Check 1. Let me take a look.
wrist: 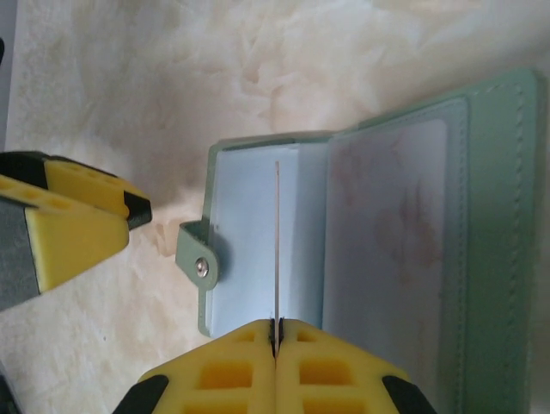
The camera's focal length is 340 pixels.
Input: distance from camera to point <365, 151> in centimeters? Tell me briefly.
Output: Depth: 12.3 cm.
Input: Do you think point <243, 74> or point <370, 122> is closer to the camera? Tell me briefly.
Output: Looks like point <370, 122>.
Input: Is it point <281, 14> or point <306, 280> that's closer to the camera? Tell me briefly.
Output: That would be point <306, 280>.
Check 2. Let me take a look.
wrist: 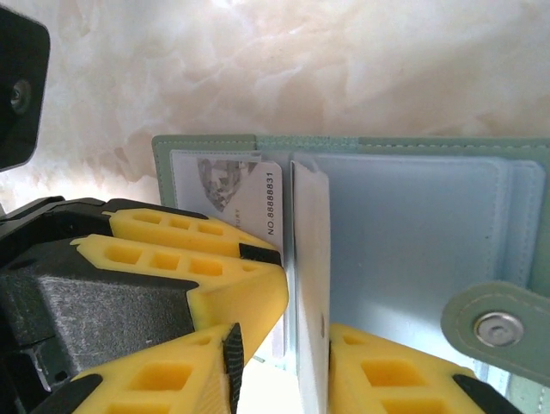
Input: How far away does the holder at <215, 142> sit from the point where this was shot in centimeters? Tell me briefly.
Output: The depth is 14.9 cm.
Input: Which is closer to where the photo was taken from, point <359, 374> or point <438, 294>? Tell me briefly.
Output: Point <359, 374>, it seems.
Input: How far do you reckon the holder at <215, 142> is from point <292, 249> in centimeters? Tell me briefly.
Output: Close to 5.8 cm.
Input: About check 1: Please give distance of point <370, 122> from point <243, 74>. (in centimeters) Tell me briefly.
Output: Estimated: 8.2 cm.
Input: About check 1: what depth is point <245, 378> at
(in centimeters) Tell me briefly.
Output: Close to 7.0 cm.
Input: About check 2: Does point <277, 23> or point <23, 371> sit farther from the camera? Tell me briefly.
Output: Farther: point <277, 23>
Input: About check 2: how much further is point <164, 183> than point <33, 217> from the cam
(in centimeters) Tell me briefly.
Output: 6.8 cm.
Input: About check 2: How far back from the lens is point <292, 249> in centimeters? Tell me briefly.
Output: Its depth is about 13.5 cm.
